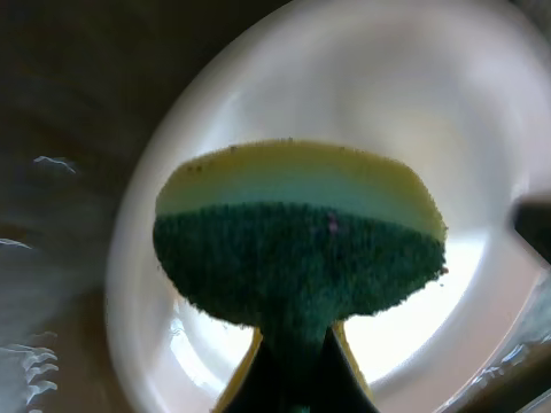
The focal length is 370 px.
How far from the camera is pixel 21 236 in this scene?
11.2 cm

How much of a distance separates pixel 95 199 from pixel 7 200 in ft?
0.071

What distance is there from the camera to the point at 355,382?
6.6 centimetres

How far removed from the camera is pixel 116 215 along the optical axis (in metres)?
0.119

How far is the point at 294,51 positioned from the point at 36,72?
74mm

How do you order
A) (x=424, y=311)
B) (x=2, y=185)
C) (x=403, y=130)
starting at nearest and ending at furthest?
(x=2, y=185) → (x=403, y=130) → (x=424, y=311)

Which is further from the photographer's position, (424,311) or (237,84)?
(424,311)

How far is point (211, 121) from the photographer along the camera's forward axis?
12.0 centimetres

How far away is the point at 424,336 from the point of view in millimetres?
188

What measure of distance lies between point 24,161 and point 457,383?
0.236 m

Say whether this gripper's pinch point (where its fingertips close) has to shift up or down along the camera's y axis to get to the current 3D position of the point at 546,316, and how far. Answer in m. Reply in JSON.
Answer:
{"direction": "down", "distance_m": 0.036}

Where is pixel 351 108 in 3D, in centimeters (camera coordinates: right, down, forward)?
(2.8, -3.6, 13.5)

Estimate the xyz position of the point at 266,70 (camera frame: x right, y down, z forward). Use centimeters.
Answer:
(-0.3, -4.4, 12.1)

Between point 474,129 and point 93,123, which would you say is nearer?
point 93,123

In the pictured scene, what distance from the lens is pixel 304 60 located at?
12.4cm

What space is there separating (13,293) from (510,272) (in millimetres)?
225

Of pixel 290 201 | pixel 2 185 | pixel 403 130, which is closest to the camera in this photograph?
pixel 290 201

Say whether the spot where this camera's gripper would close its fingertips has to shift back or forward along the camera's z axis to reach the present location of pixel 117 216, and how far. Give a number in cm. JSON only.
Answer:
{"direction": "forward", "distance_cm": 2.4}

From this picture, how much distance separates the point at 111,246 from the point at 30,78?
5.1cm

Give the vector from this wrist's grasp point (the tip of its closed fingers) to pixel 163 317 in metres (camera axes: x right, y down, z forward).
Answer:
(-0.045, 0.005, 0.039)

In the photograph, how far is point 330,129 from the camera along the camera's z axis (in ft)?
0.443

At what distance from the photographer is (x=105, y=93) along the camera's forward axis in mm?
107

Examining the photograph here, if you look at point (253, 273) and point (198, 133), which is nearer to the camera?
point (253, 273)

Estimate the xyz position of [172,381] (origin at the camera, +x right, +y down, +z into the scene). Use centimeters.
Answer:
(-3.9, 6.6, 14.3)

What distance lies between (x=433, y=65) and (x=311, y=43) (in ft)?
0.174

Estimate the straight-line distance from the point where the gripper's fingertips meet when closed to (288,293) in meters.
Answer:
0.030

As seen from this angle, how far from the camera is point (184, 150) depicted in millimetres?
120
